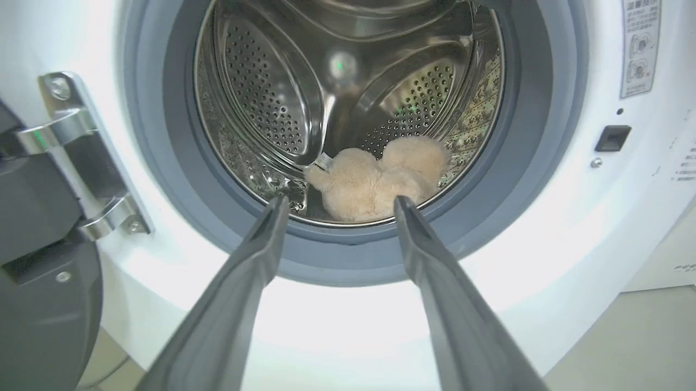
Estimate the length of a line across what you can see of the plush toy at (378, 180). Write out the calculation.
Real size ≈ 21.3 cm
Edges: (321, 192), (445, 167)
Size in the image = √((445 − 321)² + (192 − 167)²) = 126 px
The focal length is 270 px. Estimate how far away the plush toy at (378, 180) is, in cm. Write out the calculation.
Distance = focal length × real size / size in the image = 270 × 21.3 / 126 = 45.6 cm
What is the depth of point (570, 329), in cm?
33.3
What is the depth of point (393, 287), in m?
0.305
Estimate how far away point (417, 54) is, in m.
0.515
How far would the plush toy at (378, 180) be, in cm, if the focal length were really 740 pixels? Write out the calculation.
Distance = focal length × real size / size in the image = 740 × 21.3 / 126 = 125.1 cm
